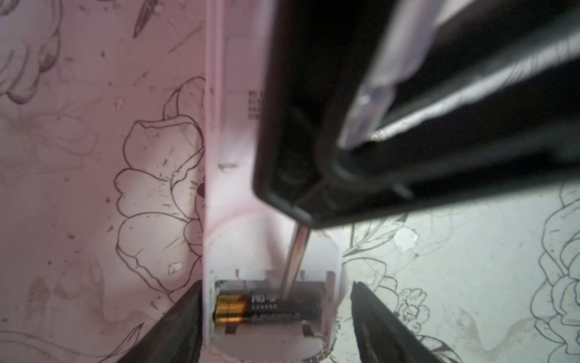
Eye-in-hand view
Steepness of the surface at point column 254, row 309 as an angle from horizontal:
3°
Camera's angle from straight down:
10°
